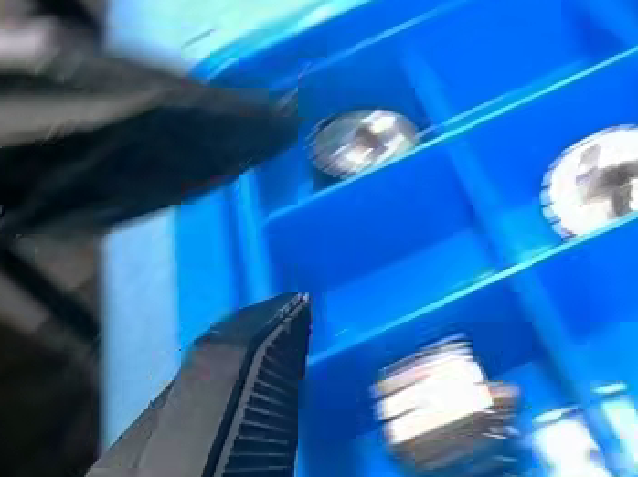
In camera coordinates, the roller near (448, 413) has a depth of 13.9 cm.
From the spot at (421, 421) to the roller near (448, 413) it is 0.6 cm.
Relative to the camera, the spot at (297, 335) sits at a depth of 9.8 cm.
